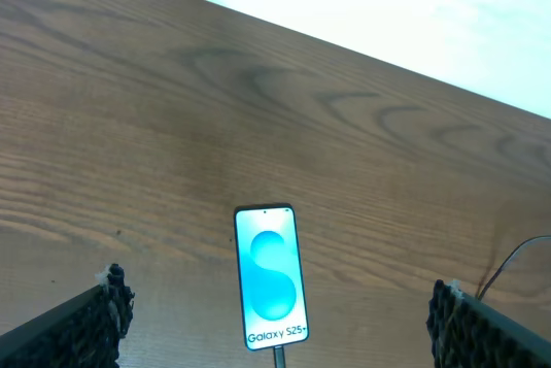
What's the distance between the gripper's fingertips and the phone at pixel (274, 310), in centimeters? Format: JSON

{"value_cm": 31}

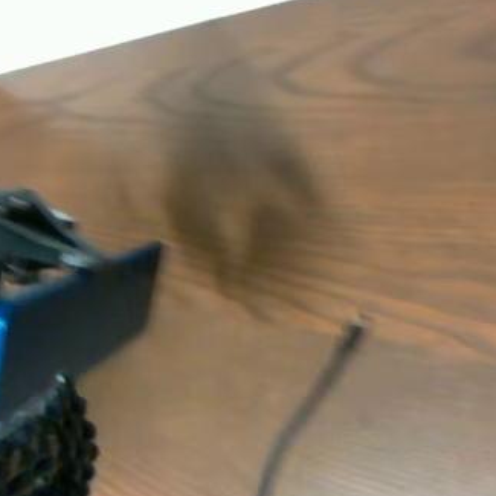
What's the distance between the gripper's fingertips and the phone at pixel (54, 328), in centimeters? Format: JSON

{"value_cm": 21}

